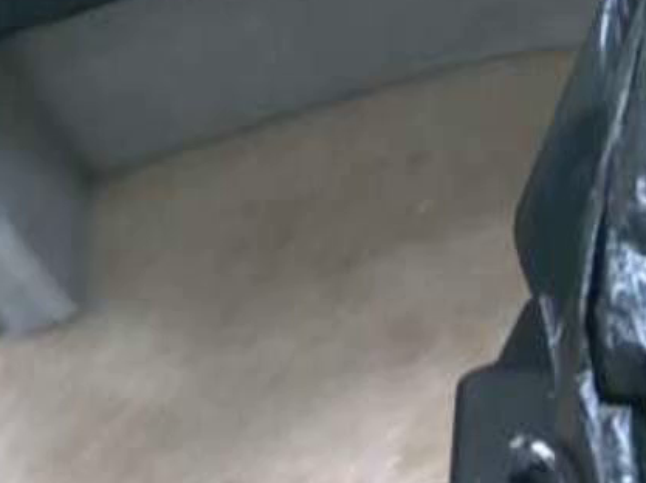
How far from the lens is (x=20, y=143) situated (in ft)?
1.843

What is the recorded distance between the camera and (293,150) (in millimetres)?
607

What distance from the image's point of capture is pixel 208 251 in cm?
57.2

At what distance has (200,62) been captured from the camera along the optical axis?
0.574 meters

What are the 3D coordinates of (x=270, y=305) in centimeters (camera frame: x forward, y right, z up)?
(53.2, -3.4, -3.4)

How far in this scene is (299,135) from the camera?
613 millimetres

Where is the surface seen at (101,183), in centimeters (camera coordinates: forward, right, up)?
(64.3, -16.9, 3.2)

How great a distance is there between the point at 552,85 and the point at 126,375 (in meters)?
0.349

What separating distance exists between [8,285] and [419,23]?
31.2cm

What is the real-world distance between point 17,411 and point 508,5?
0.407m

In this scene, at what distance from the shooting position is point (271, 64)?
22.92 inches

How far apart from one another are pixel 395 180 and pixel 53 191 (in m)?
0.245

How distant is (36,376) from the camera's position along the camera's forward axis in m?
0.553

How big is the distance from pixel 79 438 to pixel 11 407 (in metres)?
0.061

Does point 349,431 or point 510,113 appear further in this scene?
point 510,113

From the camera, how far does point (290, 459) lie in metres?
0.463

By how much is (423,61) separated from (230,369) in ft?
0.777

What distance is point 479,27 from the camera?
0.580 meters

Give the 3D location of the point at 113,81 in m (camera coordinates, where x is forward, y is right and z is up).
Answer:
(0.575, -0.141, 0.081)
